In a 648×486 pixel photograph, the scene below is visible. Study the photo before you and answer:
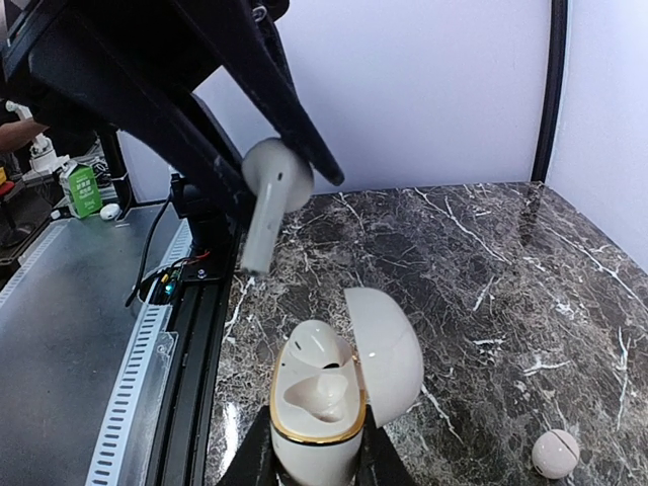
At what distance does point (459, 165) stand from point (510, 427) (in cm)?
60.8

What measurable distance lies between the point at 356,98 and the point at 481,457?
630 mm

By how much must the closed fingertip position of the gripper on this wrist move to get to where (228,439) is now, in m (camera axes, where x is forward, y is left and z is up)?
(0.197, 0.083, -0.137)

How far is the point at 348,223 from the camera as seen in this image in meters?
0.61

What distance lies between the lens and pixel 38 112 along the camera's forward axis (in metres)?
0.08

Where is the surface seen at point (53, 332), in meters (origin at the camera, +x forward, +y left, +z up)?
(0.405, 0.390, -0.132)

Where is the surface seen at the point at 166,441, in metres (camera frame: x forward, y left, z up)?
(0.285, 0.147, -0.197)

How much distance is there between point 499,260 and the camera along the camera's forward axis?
0.49 metres

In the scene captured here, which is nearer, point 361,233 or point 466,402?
point 466,402

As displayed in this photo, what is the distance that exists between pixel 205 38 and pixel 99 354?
445 millimetres

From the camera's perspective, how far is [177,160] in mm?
67

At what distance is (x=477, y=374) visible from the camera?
1.088ft

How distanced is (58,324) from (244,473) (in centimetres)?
52.5

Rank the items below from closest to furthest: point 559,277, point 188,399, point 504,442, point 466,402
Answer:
point 504,442 → point 466,402 → point 188,399 → point 559,277

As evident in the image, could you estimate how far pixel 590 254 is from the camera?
476mm

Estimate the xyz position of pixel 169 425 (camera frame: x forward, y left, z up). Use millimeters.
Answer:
(301, 149, -186)

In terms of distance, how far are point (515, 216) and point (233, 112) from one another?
0.59 m

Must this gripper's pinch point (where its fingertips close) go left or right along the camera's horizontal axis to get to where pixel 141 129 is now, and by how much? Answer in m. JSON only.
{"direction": "left", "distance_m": 0.037}

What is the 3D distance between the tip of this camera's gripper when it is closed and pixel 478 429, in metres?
0.27

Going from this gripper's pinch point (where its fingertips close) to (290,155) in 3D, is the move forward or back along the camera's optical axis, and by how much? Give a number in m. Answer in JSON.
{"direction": "back", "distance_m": 0.024}

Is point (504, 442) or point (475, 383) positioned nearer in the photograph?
point (504, 442)

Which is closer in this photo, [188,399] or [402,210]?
[188,399]

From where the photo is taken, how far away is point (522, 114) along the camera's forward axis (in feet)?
2.24

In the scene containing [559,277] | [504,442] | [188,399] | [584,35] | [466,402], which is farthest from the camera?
[584,35]

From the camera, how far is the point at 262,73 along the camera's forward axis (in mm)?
64

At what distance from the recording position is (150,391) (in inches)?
13.14
